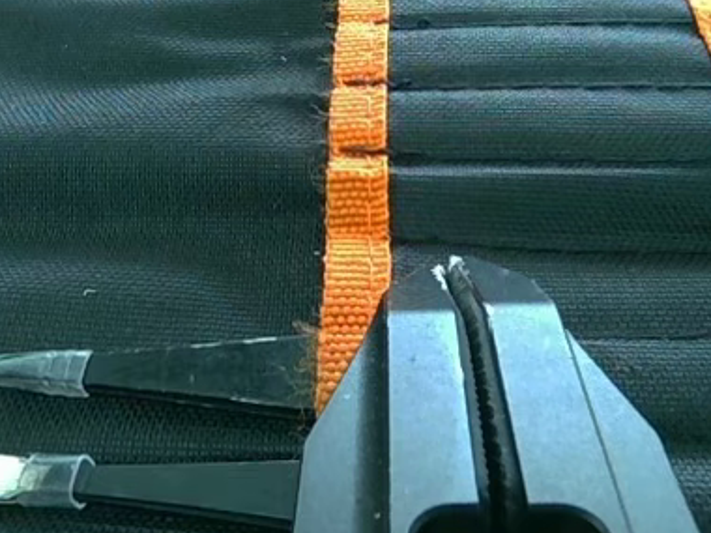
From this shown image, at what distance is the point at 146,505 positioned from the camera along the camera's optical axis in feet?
0.319

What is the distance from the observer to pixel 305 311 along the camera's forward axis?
116mm

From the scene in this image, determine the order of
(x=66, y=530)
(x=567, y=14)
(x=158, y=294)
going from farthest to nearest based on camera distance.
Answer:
(x=567, y=14) > (x=158, y=294) > (x=66, y=530)

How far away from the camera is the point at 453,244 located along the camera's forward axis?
0.399 feet

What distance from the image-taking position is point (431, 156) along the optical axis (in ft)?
0.426

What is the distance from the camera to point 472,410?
0.209 feet

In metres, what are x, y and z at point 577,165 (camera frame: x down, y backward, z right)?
(-0.018, -0.126, 0.039)

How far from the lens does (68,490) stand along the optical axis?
0.320 feet

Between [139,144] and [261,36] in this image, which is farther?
[261,36]

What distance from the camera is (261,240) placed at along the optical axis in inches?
4.91

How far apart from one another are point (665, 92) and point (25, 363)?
4.77 inches

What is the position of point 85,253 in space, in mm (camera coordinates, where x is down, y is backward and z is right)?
(-2, -126, -46)

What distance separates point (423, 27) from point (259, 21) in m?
0.038

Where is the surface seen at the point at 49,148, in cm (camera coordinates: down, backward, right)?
(-2.2, -13.6, -5.7)

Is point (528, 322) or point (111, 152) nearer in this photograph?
point (528, 322)

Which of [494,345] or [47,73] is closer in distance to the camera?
[494,345]

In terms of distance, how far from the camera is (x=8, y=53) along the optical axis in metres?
0.166

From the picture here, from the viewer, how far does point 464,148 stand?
0.130 metres

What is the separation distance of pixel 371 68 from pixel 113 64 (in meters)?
0.058

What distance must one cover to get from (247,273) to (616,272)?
0.198ft

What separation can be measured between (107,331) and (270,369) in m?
0.028

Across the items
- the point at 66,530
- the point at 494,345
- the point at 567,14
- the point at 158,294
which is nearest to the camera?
the point at 494,345

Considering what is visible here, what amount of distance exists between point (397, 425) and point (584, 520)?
0.65 inches
